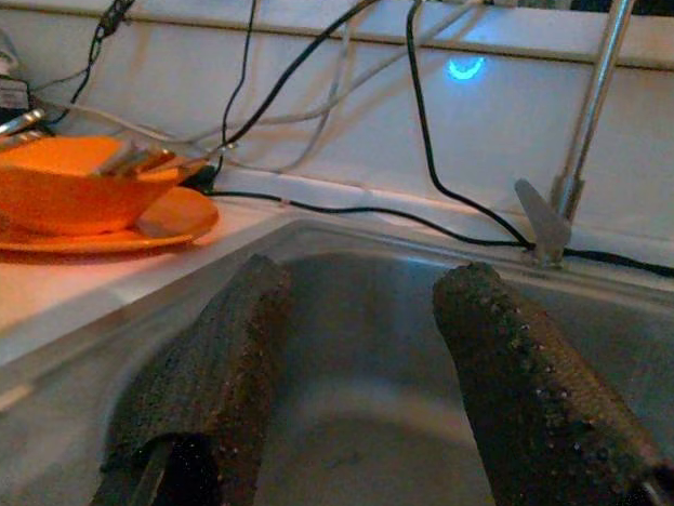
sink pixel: x=349, y=425
